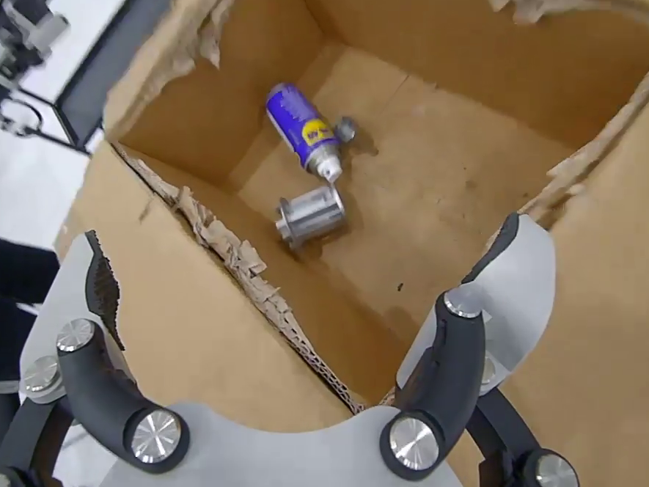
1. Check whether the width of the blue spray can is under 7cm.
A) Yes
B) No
A
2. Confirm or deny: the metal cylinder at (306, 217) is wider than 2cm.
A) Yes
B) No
A
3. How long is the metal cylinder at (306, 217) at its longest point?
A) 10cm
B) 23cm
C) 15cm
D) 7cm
D
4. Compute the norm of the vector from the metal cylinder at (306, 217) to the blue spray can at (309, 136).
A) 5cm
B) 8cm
B
